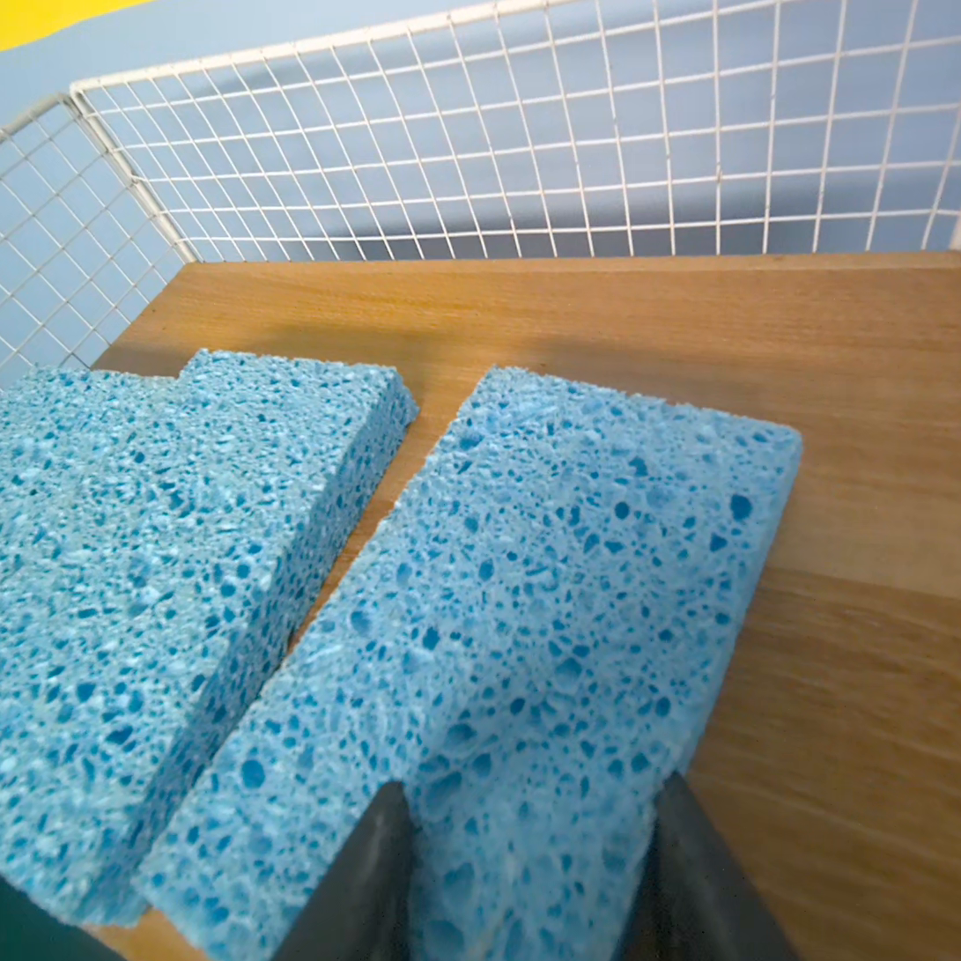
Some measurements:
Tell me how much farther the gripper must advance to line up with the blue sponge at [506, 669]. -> 1.8 cm
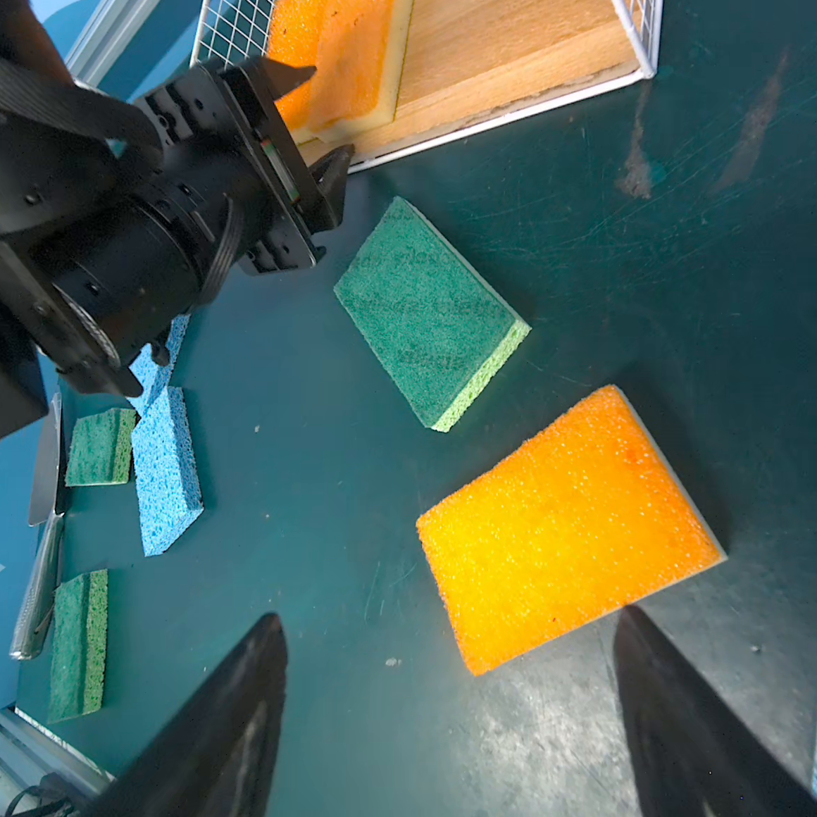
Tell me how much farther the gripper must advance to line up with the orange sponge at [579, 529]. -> 8.3 cm
